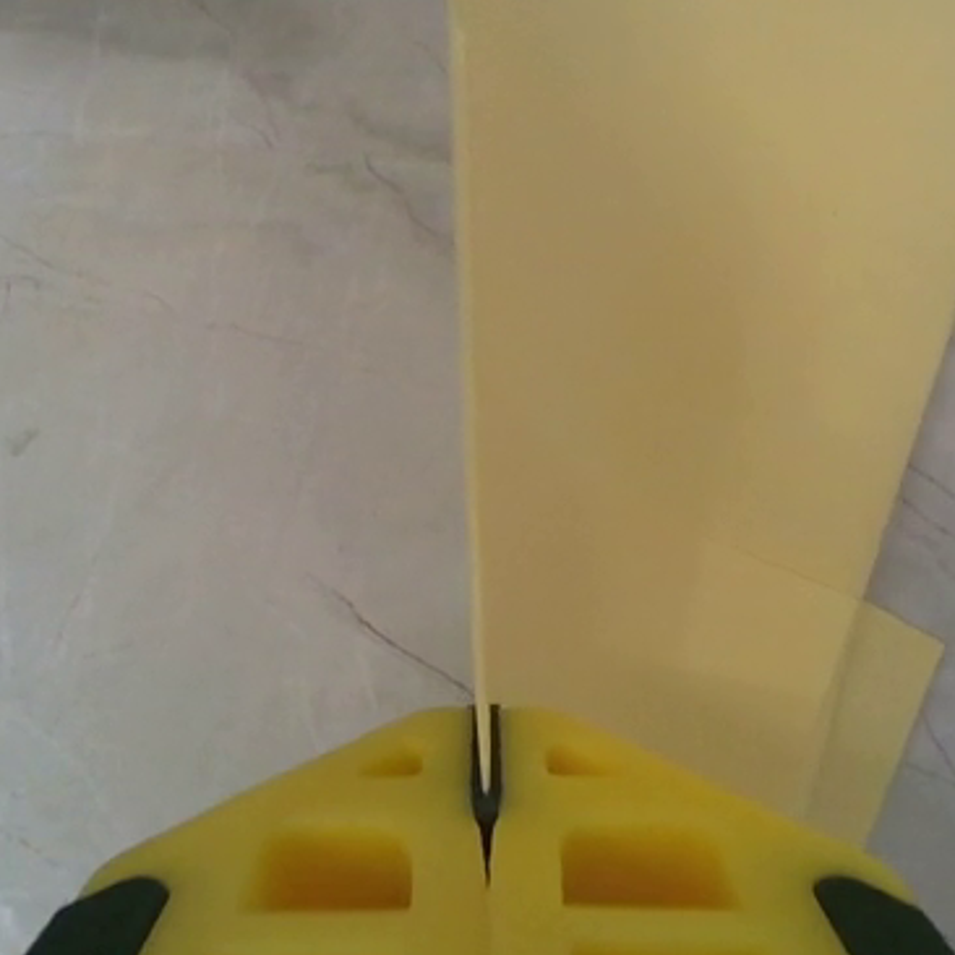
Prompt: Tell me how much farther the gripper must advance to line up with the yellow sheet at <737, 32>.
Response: around 0.089 m

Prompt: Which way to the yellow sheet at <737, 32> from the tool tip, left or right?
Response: right

